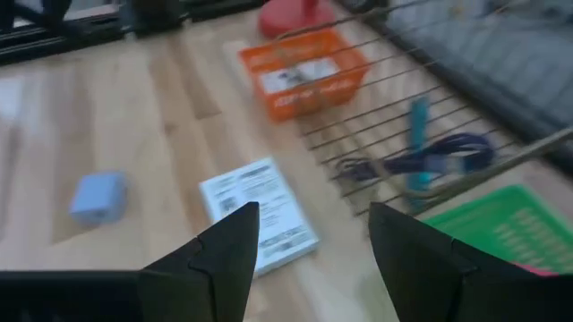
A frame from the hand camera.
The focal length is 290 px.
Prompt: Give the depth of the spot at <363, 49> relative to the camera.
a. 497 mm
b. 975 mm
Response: a.

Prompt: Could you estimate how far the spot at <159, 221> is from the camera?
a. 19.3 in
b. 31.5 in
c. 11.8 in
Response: c.

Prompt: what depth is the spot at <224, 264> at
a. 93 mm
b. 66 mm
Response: b.

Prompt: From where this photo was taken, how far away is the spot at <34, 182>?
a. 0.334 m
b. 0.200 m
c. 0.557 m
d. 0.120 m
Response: a.

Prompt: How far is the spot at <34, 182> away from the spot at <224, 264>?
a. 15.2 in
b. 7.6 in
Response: a.

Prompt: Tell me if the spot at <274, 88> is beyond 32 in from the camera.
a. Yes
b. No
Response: b.

